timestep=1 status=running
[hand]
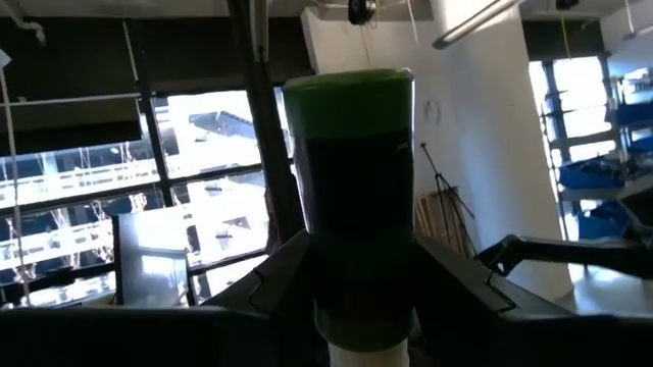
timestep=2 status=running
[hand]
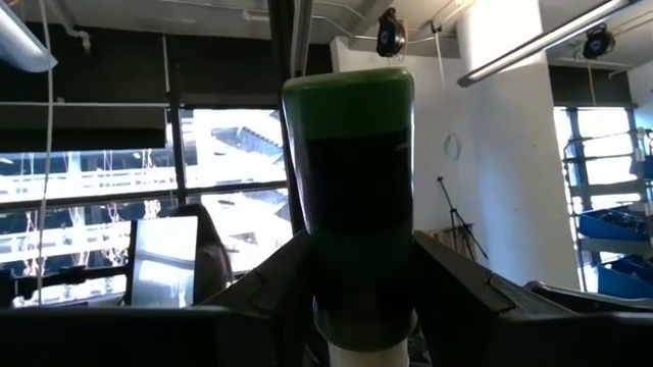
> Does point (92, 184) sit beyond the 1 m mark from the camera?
yes
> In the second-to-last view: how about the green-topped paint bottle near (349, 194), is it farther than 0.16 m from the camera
no
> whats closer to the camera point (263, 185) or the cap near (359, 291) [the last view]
Of point (263, 185) and the cap near (359, 291), the shallower in depth is the cap near (359, 291).
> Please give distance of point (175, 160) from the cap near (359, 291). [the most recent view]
The Euclidean distance from point (175, 160) to the cap near (359, 291) measures 3.23 m.
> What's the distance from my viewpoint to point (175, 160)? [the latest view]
Relative to the camera, point (175, 160) sits at a depth of 2.98 m.
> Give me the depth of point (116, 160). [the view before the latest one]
Point (116, 160) has a depth from the camera of 2.79 m.
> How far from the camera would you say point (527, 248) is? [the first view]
Measured from the camera, point (527, 248) is 0.69 m away.
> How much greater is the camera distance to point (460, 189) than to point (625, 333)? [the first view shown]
From the viewpoint, point (460, 189) is farther than point (625, 333) by approximately 3.65 m.
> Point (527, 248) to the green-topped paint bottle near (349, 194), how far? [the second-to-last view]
The 3D distance between point (527, 248) and the green-topped paint bottle near (349, 194) comes to 0.75 m.
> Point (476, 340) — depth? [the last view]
Seen from the camera, point (476, 340) lies at a depth of 0.06 m.
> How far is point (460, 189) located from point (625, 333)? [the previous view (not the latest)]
Taking depth into account, point (460, 189) and point (625, 333) are 3.92 m apart.
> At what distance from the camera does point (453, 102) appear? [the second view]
The z-distance from the camera to point (453, 102) is 3.62 m.
